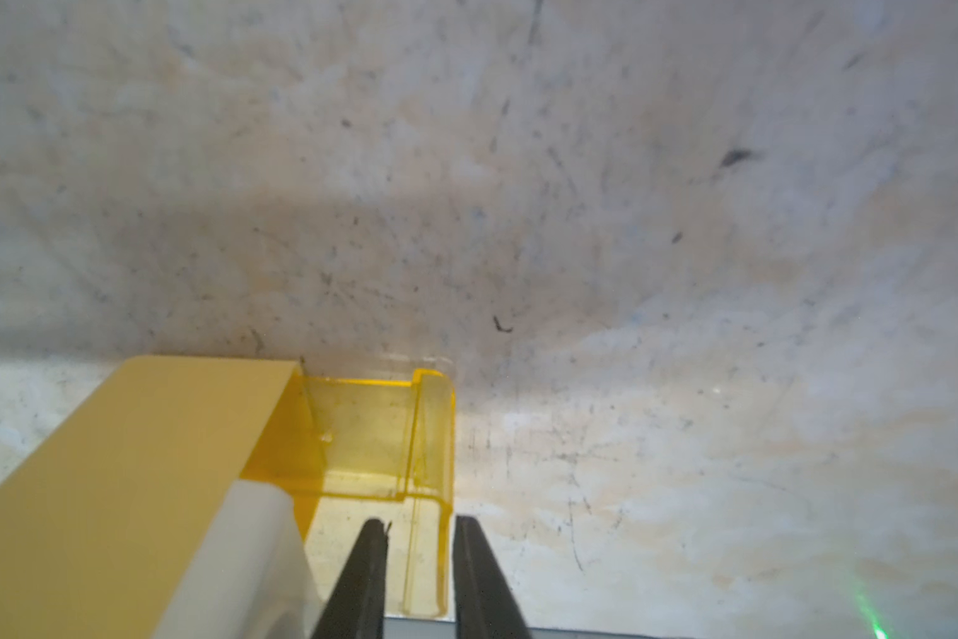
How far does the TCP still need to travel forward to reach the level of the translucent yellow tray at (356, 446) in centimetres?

2.2

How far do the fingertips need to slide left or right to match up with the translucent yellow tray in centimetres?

1.9 to the left

